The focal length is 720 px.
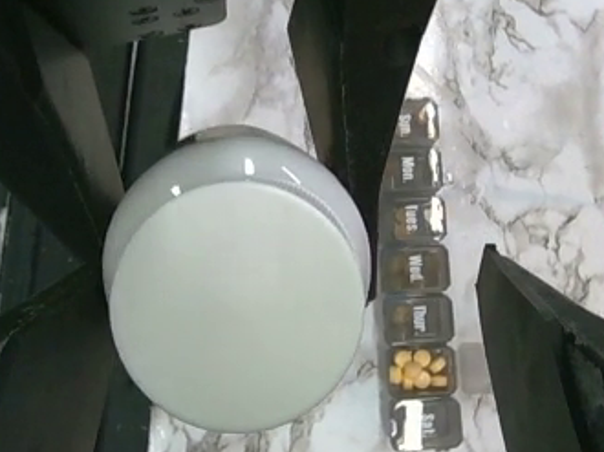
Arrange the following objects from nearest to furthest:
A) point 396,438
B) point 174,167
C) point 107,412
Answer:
point 174,167, point 396,438, point 107,412

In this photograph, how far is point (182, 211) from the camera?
10.8 cm

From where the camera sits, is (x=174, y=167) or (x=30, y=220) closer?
(x=174, y=167)

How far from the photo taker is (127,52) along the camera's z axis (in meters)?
0.448

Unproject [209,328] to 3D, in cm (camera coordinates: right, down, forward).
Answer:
(-1.4, 1.5, 10.9)

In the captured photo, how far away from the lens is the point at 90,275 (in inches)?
5.39

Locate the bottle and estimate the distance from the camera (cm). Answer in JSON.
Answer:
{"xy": [233, 284], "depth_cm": 10.9}

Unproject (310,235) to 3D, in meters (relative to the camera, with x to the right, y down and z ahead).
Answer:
(0.001, 0.001, 0.108)

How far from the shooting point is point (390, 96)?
142 millimetres

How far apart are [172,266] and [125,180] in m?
0.345

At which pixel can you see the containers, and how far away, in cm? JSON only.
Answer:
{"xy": [418, 266], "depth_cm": 40.8}

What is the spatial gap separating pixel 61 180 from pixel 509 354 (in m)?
0.088

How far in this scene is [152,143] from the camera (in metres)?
0.443

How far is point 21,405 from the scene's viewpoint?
4.01 inches

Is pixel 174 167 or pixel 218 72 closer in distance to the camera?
pixel 174 167

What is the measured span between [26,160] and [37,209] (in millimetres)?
13

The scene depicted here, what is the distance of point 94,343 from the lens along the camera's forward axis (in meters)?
0.132

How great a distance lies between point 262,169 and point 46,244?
13.52 inches

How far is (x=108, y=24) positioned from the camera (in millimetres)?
162
